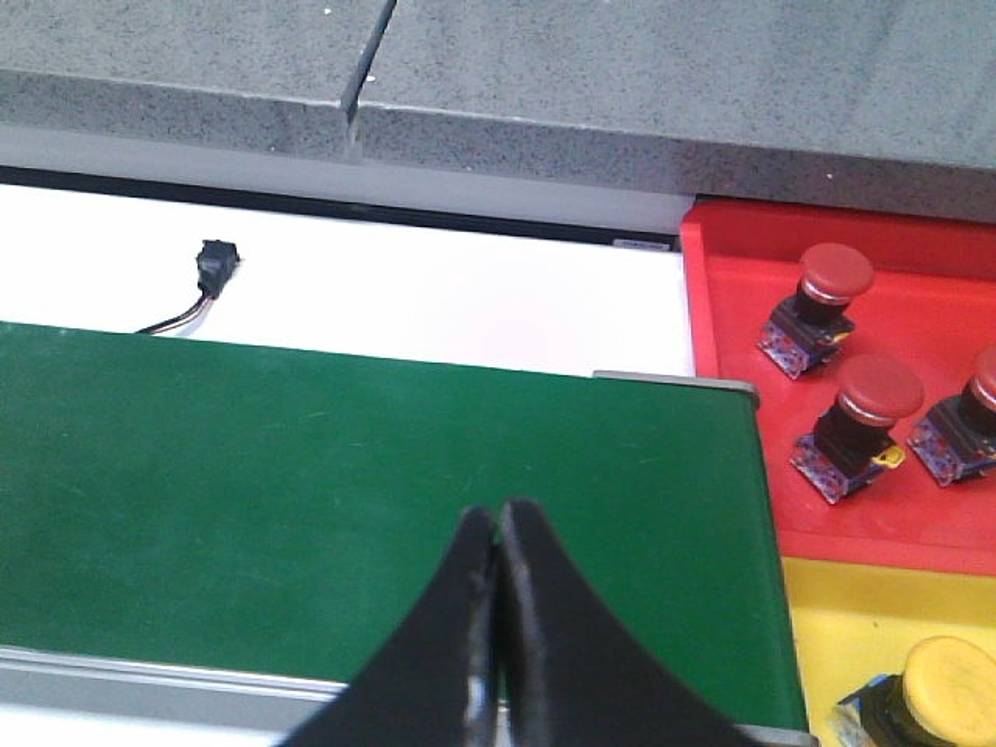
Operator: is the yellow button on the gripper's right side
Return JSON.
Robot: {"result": true}
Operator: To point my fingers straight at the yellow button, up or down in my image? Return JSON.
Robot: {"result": "down"}
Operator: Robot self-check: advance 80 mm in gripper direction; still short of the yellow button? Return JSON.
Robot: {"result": true}
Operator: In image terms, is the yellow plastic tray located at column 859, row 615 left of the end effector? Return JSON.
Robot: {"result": false}
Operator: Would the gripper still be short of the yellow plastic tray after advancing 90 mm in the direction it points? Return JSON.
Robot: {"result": true}
